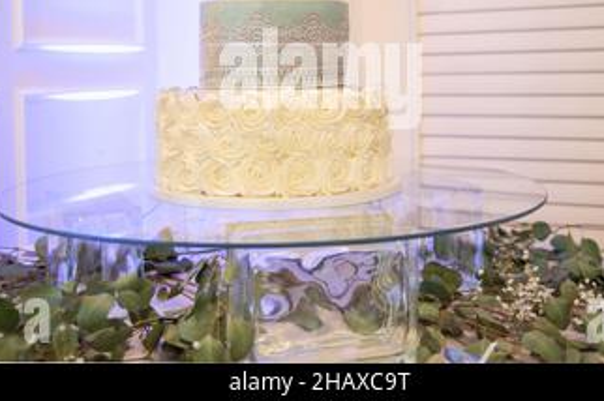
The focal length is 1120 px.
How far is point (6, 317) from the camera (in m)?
1.331
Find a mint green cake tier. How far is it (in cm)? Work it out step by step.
Pixel: (263, 29)
Opposite edges: (201, 40), (347, 34)
Apparent size = √((347 - 201)² + (40 - 34)²) = 146 px
Physical size ≈ 20.1 cm
Distance from the camera = focal length · physical size / apparent size = 1120 · 20.1 / 146 = 154.2 cm
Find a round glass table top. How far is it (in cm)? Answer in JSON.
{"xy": [271, 223], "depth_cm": 132.7}
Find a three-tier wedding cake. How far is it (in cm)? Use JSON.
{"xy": [252, 85], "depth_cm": 152.5}
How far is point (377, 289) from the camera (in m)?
1.370
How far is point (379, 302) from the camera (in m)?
1.362
